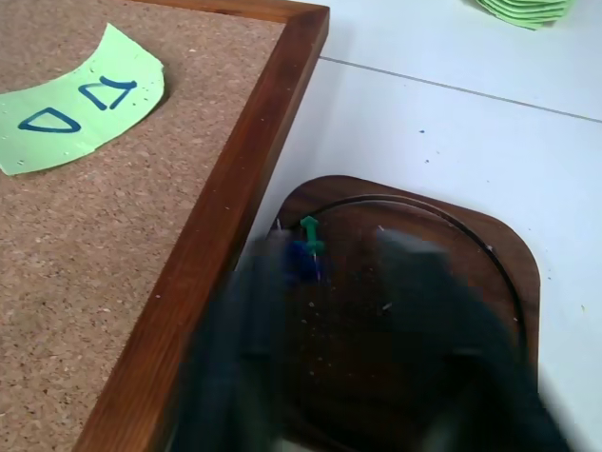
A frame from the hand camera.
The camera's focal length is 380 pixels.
1. closer one? the dark reddish-brown tray @ (x=430, y=202) / the spot at (x=181, y=22)
[1] the spot at (x=181, y=22)
[2] the dark reddish-brown tray @ (x=430, y=202)
[2]
2. closest to cam between the spot at (x=465, y=255) and the spot at (x=495, y=72)?
[1] the spot at (x=495, y=72)
[2] the spot at (x=465, y=255)
[2]
3. What distance is the spot at (x=349, y=119) from the camera at?
[1] 47.9 centimetres
[2] 10.8 centimetres
[3] 17.7 centimetres
[4] 29.1 centimetres
[3]
4. Estimate the distance from the camera to the spot at (x=349, y=102).
[1] 18.4 centimetres
[2] 53.7 centimetres
[3] 91.9 centimetres
[4] 31.4 centimetres
[1]
